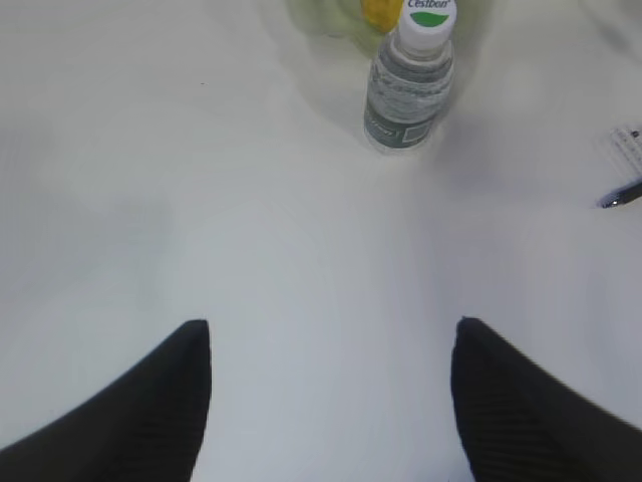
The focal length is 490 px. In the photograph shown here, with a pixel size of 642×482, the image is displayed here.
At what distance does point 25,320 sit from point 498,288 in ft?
1.359

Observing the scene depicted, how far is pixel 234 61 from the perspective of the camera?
1.585ft

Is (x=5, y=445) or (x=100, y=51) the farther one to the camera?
(x=100, y=51)

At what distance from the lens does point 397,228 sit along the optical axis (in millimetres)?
442

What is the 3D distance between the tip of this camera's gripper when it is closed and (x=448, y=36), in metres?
0.237

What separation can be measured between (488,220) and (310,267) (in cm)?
16.3

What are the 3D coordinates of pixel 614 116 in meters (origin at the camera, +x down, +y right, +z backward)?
(-0.099, 0.266, -0.454)

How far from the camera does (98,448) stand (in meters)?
0.069

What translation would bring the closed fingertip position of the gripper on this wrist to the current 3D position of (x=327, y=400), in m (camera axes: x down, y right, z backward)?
(0.114, 0.002, -0.294)

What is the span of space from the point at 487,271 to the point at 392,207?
0.099m

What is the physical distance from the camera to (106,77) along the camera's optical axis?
48.5cm

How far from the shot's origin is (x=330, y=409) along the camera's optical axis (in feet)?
1.355

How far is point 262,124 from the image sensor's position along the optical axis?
1.537 ft

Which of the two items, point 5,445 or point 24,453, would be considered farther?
point 5,445

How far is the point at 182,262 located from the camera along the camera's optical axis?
44.4 centimetres

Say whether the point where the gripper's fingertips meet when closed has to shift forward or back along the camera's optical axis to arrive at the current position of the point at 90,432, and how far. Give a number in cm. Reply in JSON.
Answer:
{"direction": "back", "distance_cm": 4.7}

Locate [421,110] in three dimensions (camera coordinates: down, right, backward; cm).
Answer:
(-8.4, 7.3, -36.1)

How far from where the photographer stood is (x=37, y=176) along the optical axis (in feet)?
1.531

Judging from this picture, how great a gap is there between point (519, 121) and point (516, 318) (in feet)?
0.590

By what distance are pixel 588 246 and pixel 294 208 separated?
0.849 ft

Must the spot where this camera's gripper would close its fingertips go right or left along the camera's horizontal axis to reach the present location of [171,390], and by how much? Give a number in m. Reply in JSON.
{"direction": "left", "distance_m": 0.031}

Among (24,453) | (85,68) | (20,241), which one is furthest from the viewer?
(85,68)

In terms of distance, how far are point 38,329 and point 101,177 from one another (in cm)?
14.6

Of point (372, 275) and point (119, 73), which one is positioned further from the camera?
point (119, 73)

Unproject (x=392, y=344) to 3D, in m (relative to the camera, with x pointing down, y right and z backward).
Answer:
(0.102, 0.060, -0.421)

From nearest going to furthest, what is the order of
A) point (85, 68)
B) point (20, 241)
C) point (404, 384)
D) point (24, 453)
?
point (24, 453)
point (404, 384)
point (20, 241)
point (85, 68)

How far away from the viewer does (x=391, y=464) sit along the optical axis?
15.86 inches
